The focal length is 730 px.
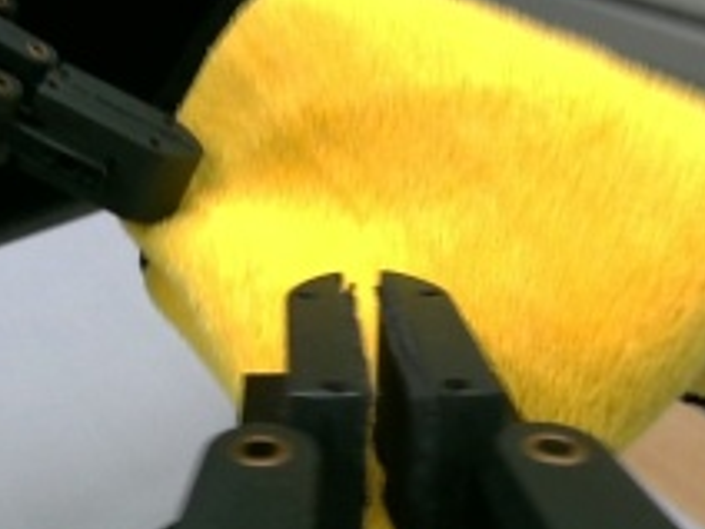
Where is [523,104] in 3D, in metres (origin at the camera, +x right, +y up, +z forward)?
(0.033, 0.031, 0.142)

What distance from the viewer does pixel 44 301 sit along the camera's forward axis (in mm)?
500

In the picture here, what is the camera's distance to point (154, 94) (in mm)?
1552

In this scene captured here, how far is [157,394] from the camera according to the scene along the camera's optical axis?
43.9cm

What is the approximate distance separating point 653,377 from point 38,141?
0.447 feet

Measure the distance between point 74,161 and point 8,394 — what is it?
320 millimetres

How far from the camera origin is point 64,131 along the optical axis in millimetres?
164

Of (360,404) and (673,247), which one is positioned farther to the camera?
(673,247)

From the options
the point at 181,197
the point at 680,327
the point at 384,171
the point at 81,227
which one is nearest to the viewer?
the point at 680,327

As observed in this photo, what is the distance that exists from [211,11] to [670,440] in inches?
52.64

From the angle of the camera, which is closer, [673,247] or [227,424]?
[673,247]

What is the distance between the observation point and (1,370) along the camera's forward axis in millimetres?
446

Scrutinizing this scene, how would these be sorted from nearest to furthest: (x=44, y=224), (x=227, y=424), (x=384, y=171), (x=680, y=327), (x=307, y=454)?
(x=307, y=454) < (x=680, y=327) < (x=384, y=171) < (x=227, y=424) < (x=44, y=224)

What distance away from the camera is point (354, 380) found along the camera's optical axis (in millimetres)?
79

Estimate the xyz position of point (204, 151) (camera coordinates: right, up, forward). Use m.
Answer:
(-0.038, 0.029, 0.182)

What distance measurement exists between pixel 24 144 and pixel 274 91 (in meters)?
0.06

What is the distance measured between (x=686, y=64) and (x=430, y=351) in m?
1.45

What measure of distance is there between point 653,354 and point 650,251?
0.02m

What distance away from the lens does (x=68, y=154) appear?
165 mm

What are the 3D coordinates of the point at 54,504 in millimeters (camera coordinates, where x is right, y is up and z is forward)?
(-160, -129, 373)

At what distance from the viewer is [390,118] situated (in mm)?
154

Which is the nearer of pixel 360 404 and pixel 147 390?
pixel 360 404

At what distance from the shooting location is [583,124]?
0.447 feet
